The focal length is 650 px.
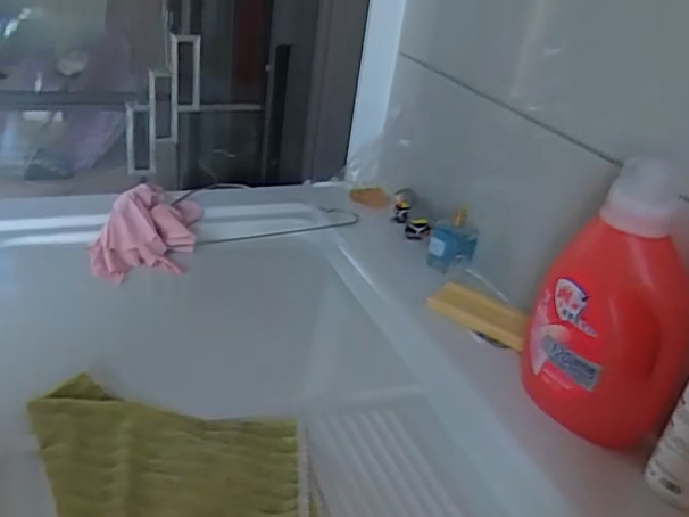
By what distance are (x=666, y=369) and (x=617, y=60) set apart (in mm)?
1244

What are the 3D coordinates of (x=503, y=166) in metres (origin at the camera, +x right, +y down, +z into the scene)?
(0.244, -0.141, 1.019)

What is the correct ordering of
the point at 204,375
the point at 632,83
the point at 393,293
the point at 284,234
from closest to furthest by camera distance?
the point at 393,293 → the point at 284,234 → the point at 204,375 → the point at 632,83

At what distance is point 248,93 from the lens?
1.203 meters

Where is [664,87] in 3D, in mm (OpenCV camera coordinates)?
(792, -424, 1662)

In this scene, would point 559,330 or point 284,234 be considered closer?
point 559,330

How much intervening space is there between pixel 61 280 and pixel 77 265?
0.132 feet

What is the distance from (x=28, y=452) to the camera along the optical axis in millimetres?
1010

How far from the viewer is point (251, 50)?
1.192 meters

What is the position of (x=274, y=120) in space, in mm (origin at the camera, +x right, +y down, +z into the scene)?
(-109, -215, 1006)

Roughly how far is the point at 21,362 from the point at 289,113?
0.565 m

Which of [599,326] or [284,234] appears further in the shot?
[284,234]

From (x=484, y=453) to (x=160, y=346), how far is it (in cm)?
54.8

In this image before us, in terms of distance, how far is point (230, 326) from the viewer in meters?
0.966

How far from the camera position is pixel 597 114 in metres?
1.659

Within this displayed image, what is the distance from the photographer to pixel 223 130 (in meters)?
1.023

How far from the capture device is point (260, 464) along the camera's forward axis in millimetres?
552

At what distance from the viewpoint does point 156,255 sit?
80.2cm

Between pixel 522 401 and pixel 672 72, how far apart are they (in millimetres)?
1327

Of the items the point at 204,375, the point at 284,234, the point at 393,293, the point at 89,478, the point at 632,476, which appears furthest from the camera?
the point at 204,375

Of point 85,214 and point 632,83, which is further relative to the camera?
point 632,83

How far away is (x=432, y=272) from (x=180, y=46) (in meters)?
0.452

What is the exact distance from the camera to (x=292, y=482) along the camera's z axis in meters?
0.541
